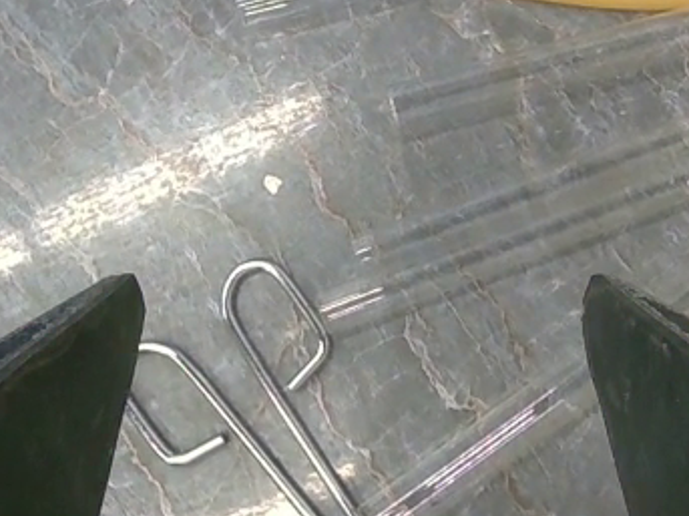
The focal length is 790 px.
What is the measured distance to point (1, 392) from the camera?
98mm

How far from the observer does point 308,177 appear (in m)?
0.299

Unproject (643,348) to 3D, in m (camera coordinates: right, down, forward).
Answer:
(0.046, 0.014, 0.119)

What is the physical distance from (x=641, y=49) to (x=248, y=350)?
0.187 m

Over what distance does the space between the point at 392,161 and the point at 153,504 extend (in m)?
0.153

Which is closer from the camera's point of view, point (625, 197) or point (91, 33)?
point (625, 197)

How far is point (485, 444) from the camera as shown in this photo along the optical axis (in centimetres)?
28.4

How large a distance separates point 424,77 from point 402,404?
123 millimetres

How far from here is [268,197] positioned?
30.0 cm

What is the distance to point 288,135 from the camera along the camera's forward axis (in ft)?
0.990

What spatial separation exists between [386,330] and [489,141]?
81 millimetres

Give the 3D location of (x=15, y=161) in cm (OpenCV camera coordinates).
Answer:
(-12.9, -3.8, 31.1)

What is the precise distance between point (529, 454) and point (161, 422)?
133 millimetres

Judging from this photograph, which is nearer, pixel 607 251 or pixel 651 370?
pixel 651 370

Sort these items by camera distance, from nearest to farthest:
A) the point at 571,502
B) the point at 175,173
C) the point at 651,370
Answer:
1. the point at 651,370
2. the point at 571,502
3. the point at 175,173

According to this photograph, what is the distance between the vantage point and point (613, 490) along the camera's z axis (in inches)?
10.96

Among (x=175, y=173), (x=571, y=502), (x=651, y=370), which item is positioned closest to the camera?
(x=651, y=370)

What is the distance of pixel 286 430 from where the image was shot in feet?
0.954

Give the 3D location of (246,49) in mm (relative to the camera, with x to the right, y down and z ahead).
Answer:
(-39, -83, 307)

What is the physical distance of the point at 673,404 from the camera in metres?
0.108

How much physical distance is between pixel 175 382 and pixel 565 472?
14.4 cm

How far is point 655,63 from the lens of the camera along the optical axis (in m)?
0.292

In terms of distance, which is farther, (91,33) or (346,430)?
(91,33)
